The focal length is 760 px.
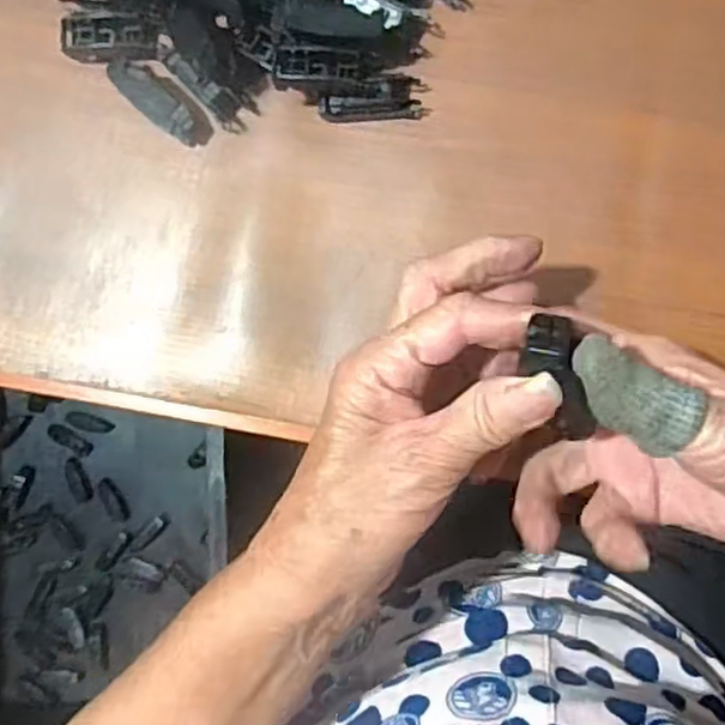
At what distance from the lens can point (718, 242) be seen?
34.7 centimetres

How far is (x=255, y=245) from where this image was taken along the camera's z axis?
1.222 feet

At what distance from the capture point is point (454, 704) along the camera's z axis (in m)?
0.338

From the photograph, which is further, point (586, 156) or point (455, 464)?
point (586, 156)

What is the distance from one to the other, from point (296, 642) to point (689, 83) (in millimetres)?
301

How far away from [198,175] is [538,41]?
0.179 meters

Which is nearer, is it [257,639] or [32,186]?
[257,639]

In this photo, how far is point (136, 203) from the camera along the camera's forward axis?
14.98 inches

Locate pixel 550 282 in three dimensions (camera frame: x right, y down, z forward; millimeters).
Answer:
(91, -39, 356)

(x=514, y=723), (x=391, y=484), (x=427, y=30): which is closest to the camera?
(x=391, y=484)

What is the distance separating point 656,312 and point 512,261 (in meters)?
0.106

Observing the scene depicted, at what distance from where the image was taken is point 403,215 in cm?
36.4

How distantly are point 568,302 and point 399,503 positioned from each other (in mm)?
152

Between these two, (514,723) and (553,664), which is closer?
(514,723)

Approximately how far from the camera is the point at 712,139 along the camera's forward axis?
346 millimetres

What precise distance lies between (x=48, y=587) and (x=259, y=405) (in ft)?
2.571

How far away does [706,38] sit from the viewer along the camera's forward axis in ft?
1.133

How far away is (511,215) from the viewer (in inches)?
14.16

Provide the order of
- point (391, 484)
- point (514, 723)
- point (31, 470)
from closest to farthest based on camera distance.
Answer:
1. point (391, 484)
2. point (514, 723)
3. point (31, 470)

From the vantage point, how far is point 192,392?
37.5 cm

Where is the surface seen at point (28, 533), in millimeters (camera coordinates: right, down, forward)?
(-422, 216, 1038)

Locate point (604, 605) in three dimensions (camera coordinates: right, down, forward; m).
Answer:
(0.135, 0.133, 0.419)

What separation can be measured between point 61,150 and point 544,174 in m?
0.240
